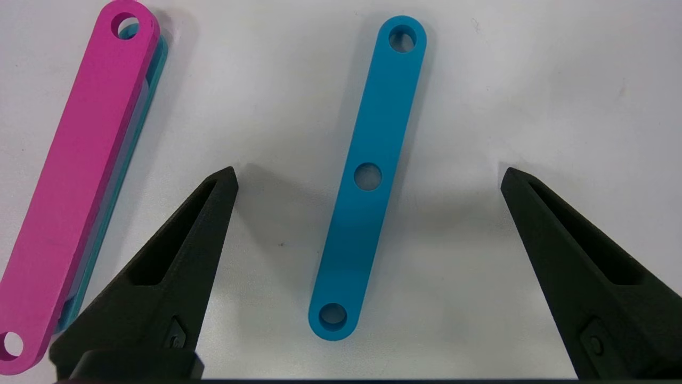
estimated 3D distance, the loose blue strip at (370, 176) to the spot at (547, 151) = 0.064 meters
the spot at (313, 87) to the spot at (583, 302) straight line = 0.099 meters
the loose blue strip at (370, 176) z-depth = 0.118 meters
